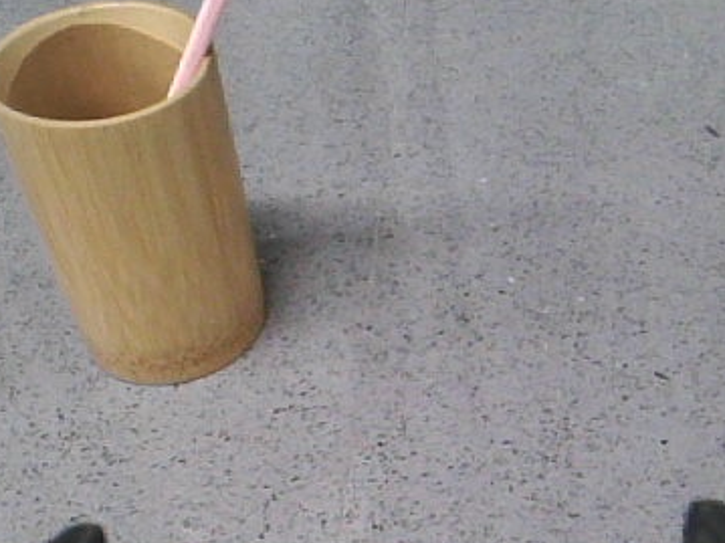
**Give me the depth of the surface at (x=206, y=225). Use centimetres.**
36.2 cm.

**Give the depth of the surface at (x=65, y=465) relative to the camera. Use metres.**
0.382 m.

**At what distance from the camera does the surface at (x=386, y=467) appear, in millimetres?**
372 mm.

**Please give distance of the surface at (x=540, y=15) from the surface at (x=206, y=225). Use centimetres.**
32.7 cm.

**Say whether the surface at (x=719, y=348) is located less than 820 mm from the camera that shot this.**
Yes.

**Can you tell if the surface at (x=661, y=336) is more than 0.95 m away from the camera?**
No.

